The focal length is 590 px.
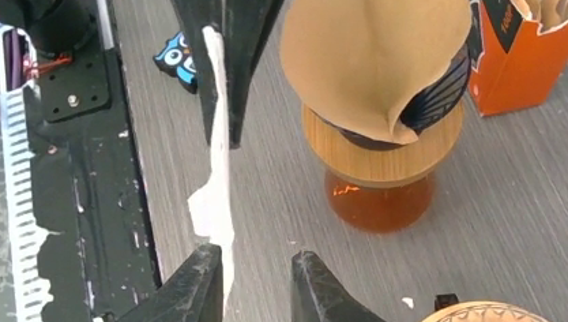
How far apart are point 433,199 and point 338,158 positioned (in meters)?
0.160

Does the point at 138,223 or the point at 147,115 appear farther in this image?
the point at 147,115

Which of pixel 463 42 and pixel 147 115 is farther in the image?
pixel 147 115

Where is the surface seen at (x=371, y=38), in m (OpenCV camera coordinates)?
(0.051, -0.072, 0.356)

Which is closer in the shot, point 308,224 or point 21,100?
point 308,224

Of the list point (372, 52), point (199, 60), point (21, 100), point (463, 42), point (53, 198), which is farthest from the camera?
point (21, 100)

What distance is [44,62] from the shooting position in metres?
0.596

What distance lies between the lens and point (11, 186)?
0.554 metres

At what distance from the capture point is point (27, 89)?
597 mm

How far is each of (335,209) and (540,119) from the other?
0.627 feet

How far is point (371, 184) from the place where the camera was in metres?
0.362

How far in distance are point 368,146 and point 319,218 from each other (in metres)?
0.156

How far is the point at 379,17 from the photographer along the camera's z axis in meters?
0.347

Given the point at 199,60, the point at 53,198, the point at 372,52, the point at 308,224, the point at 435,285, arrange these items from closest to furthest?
the point at 199,60
the point at 372,52
the point at 435,285
the point at 308,224
the point at 53,198

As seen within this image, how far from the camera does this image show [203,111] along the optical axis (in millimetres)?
231

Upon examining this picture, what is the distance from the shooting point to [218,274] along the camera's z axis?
0.434 ft

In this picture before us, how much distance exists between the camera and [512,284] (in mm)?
455

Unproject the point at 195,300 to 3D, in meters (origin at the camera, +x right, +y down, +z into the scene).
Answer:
(-0.016, 0.025, 0.104)

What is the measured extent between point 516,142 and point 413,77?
0.214 m

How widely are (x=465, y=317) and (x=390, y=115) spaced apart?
15.0cm

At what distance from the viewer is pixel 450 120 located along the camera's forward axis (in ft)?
1.196

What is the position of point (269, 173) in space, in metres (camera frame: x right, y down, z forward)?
(-0.014, 0.012, 0.524)

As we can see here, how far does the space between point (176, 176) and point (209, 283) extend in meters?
0.428
